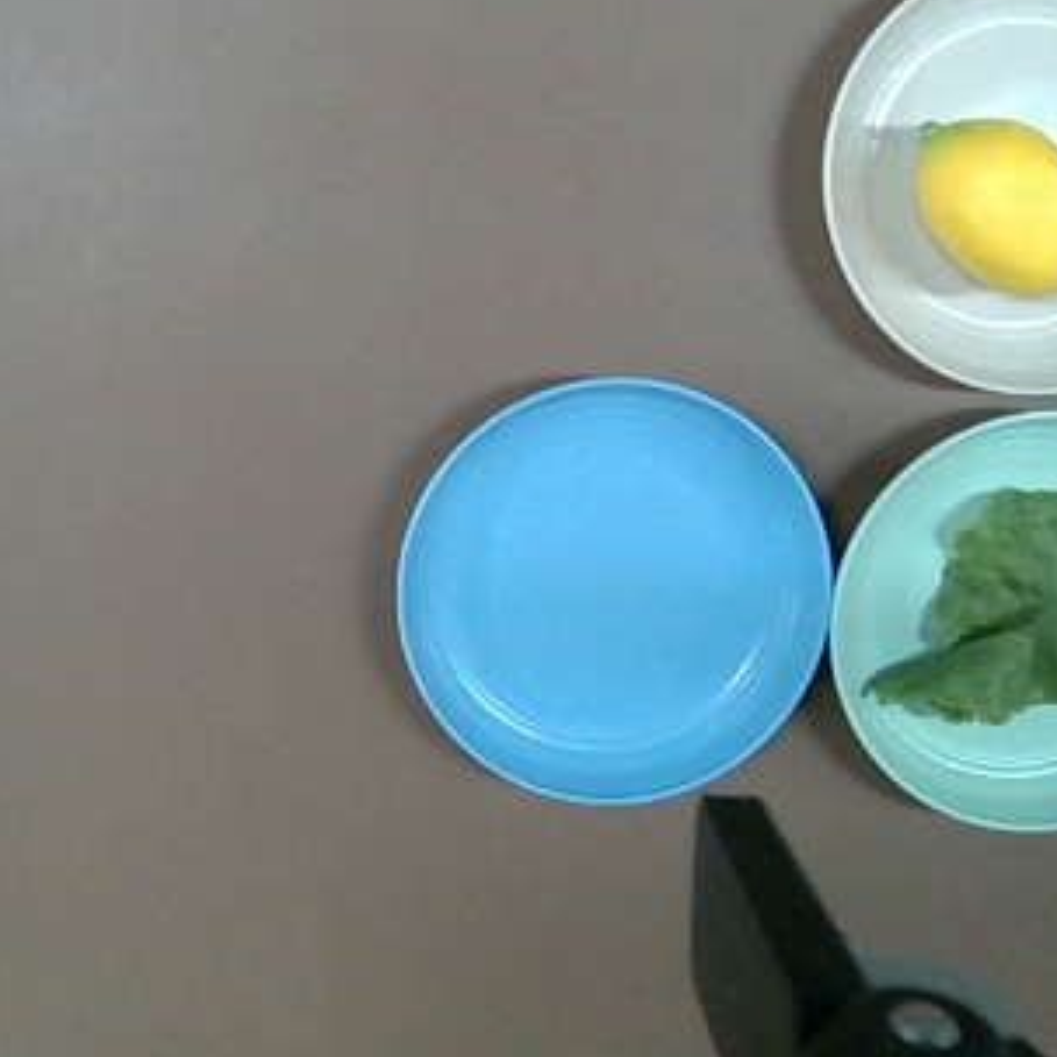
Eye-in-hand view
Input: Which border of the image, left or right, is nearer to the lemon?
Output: right
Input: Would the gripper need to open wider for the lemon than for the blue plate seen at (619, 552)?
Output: no
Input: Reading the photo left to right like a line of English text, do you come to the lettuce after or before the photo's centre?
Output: after
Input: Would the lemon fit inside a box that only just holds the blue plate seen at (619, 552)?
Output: yes
